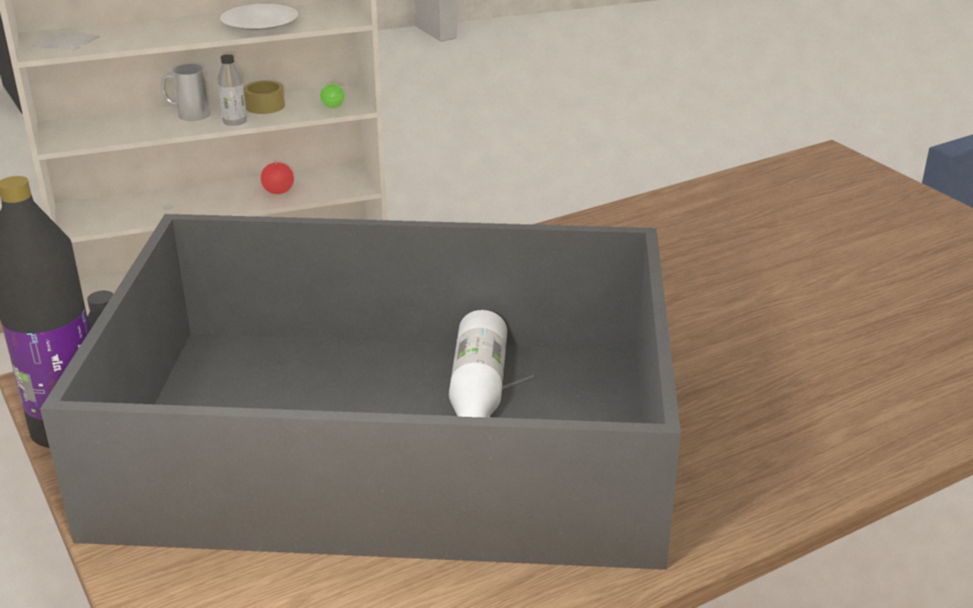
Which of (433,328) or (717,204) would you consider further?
(717,204)

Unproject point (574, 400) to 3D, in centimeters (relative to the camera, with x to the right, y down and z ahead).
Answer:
(10.4, 11.5, 141.7)

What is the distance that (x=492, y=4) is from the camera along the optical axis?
4.79 metres

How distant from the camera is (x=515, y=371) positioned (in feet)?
4.82

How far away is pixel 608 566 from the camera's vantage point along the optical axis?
1.19 meters

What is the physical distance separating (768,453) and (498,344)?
337 mm

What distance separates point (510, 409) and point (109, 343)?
1.497 ft

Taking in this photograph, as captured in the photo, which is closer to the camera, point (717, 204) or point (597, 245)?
point (597, 245)

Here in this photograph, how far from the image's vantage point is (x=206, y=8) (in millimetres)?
2799

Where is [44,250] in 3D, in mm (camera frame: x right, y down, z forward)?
(-456, -55, 1234)

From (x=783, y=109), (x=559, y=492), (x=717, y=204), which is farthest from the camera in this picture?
(x=783, y=109)

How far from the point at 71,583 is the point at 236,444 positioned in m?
1.19

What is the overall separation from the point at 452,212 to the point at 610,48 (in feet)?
4.79

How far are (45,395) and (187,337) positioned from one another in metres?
0.25

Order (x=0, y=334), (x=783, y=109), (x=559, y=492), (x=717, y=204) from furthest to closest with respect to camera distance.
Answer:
(x=783, y=109) → (x=0, y=334) → (x=717, y=204) → (x=559, y=492)

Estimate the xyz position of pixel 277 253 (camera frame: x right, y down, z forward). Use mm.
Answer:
(-257, -62, 1470)

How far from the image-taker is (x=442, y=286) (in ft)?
4.85

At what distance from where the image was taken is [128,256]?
3.05 m

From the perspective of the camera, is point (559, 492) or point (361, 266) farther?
point (361, 266)

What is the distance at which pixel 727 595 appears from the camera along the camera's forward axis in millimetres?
2113

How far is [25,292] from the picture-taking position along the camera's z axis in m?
1.24

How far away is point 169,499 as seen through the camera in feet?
3.86

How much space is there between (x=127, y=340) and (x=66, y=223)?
5.401 ft
